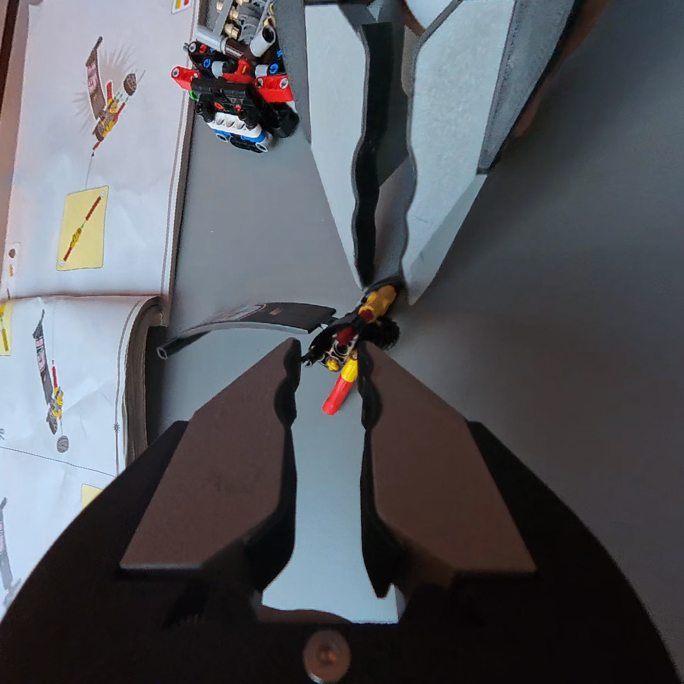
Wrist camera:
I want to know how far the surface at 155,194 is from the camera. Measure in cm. 26.5
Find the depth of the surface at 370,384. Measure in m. 0.107
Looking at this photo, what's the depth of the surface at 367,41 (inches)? 5.2
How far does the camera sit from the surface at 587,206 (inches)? 6.6
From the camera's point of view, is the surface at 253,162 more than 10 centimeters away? yes
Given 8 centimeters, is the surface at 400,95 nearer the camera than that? no
